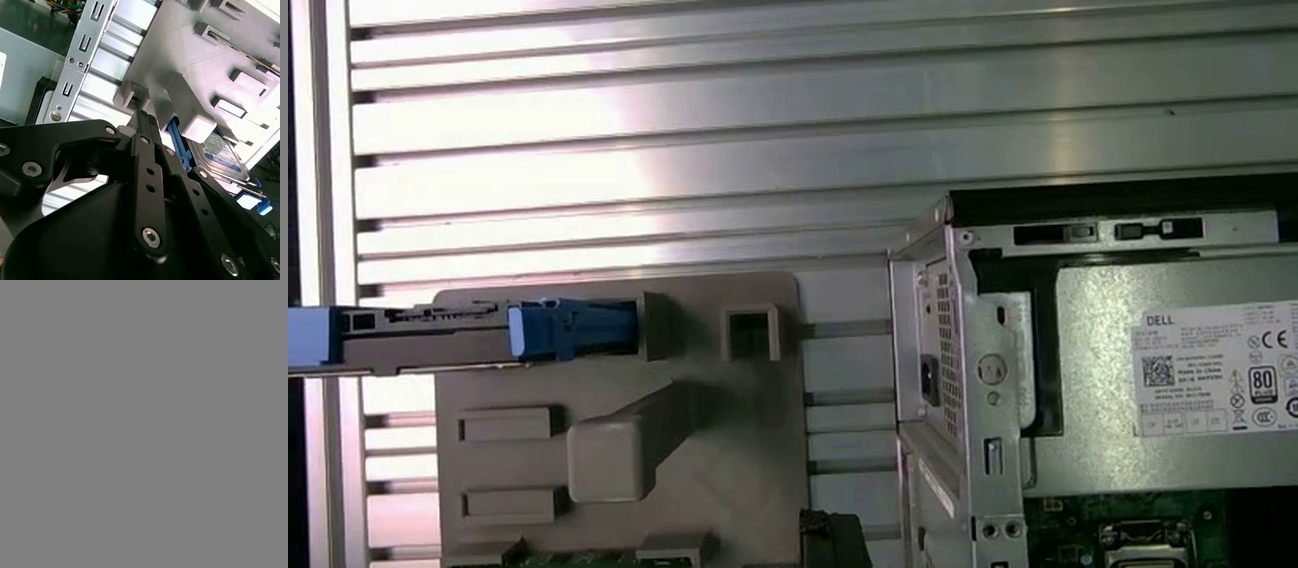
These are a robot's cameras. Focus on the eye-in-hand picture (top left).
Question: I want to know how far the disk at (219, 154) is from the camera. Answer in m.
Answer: Close to 0.310 m.

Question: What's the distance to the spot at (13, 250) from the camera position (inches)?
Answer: Estimated at 2.0 in.

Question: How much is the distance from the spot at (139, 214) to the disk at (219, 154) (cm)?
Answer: Estimated: 26.1 cm.

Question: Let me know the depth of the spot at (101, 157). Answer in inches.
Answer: Close to 4.3 in.

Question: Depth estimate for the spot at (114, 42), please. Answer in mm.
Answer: Approximately 318 mm.

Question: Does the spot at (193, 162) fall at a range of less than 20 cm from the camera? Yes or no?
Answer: no

